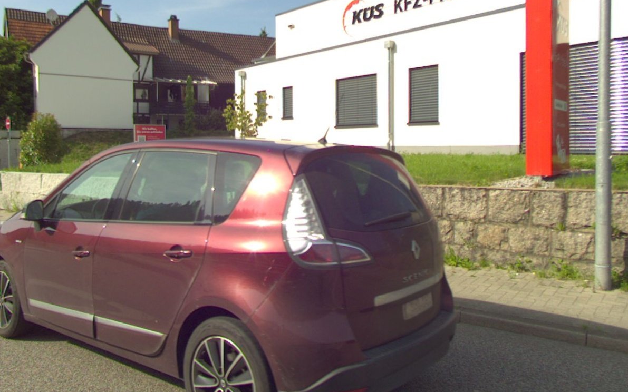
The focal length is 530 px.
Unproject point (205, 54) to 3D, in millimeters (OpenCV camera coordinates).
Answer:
(-8741, -11120, 41099)

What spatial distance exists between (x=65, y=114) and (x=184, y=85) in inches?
360

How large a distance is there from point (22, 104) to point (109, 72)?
17.5 ft

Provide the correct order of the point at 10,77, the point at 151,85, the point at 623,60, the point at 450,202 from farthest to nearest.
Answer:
1. the point at 151,85
2. the point at 10,77
3. the point at 623,60
4. the point at 450,202

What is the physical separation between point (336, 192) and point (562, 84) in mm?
10376

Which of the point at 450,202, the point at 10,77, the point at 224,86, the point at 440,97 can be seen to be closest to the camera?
the point at 450,202

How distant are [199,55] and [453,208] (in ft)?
135

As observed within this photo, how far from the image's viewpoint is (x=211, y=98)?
39519 mm

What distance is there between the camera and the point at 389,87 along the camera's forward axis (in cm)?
1446

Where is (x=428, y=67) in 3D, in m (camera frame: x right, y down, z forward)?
(2.90, -3.24, 13.65)

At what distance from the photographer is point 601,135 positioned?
5.53 m

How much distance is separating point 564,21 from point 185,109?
84.8 ft

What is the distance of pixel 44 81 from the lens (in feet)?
93.3

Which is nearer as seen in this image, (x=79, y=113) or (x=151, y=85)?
(x=79, y=113)

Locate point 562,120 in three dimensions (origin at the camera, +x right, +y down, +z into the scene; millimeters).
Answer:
(5101, -1551, 11368)

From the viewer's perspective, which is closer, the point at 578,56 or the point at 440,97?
the point at 578,56

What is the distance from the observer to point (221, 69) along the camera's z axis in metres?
40.8

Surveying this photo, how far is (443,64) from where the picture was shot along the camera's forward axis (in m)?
13.2

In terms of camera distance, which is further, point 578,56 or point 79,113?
point 79,113

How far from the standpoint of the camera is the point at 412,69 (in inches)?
550

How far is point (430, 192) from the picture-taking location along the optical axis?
2286mm

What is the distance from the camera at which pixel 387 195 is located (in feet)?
7.65

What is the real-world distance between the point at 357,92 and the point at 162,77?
25.6 metres
